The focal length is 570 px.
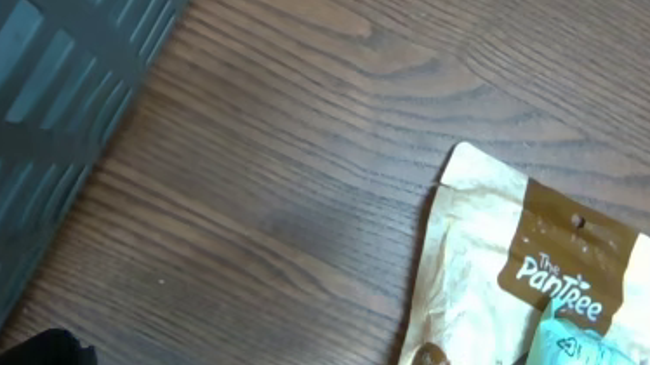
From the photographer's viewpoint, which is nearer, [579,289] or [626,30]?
[579,289]

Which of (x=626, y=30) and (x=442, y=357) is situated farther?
(x=626, y=30)

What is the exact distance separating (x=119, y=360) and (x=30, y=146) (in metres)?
0.136

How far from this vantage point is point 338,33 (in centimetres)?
29.5

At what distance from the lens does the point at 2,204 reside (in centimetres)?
19.6

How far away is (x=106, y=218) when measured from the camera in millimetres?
286

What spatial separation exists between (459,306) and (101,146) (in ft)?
0.609

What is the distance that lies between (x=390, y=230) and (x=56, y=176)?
156mm

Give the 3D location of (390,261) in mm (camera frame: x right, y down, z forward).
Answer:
(34, 41, 292)

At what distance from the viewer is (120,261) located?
285mm

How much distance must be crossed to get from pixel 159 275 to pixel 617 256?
0.239 meters

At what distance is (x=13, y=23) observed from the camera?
0.452 ft

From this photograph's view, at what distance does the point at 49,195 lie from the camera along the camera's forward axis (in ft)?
0.784

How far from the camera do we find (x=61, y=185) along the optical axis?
0.247 meters

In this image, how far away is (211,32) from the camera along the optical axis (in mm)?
292

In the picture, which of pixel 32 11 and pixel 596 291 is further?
pixel 596 291

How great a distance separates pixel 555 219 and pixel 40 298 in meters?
0.260

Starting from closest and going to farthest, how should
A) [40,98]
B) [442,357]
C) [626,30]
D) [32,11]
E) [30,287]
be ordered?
[32,11]
[40,98]
[442,357]
[30,287]
[626,30]

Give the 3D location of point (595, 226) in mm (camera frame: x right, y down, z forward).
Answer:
(146, 24, 295)

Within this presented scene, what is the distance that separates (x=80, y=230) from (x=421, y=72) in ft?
0.623

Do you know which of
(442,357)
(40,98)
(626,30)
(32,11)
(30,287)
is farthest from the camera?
(626,30)

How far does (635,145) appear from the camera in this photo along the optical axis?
0.301 meters

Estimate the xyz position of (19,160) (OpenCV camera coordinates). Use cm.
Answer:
(-9.8, -0.7, 18.6)
